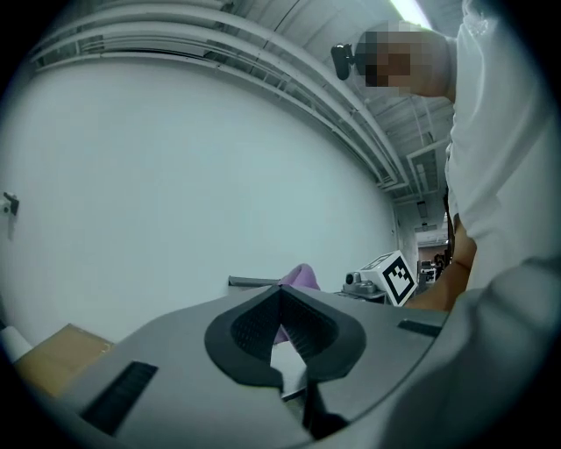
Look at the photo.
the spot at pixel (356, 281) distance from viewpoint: 0.19 m.
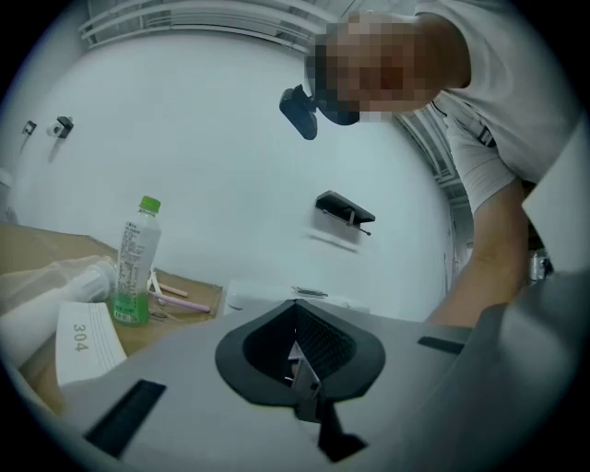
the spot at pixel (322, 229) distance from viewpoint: 0.58 m.
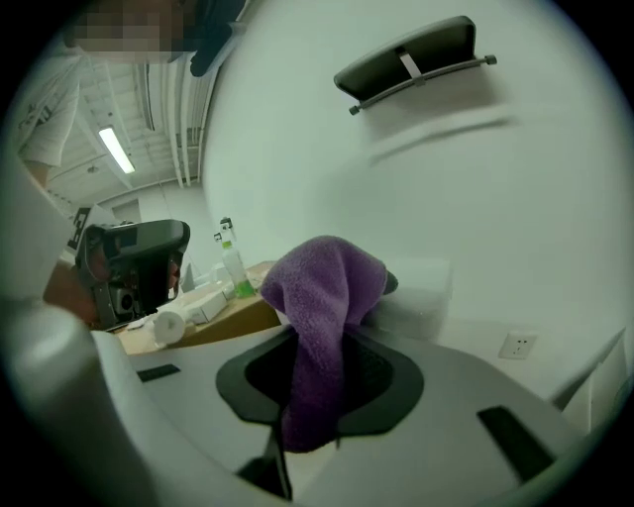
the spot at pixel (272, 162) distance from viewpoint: 0.58 m.
